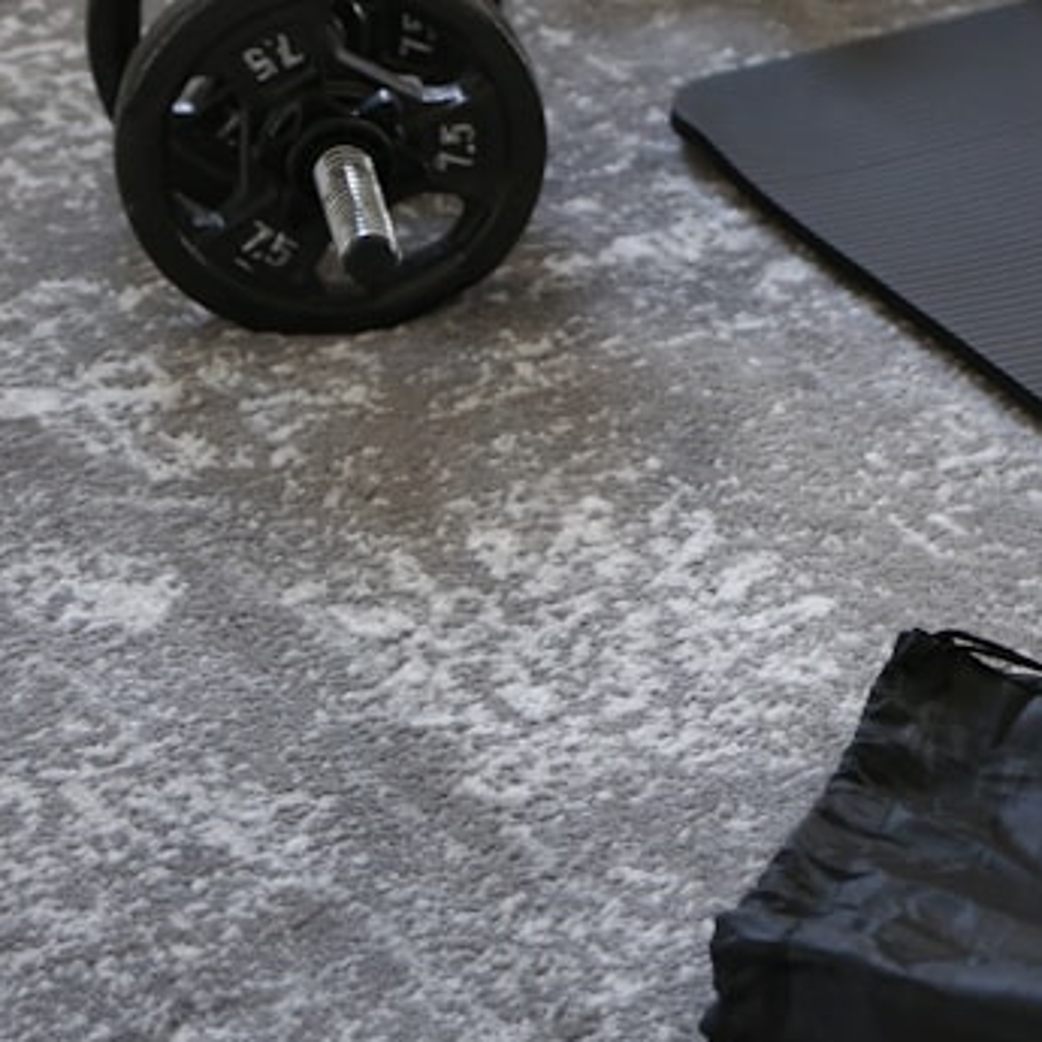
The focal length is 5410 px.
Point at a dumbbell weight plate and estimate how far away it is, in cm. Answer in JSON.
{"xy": [312, 98], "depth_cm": 261.6}
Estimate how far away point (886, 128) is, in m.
2.87
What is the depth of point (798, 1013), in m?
2.25
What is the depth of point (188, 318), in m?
2.71
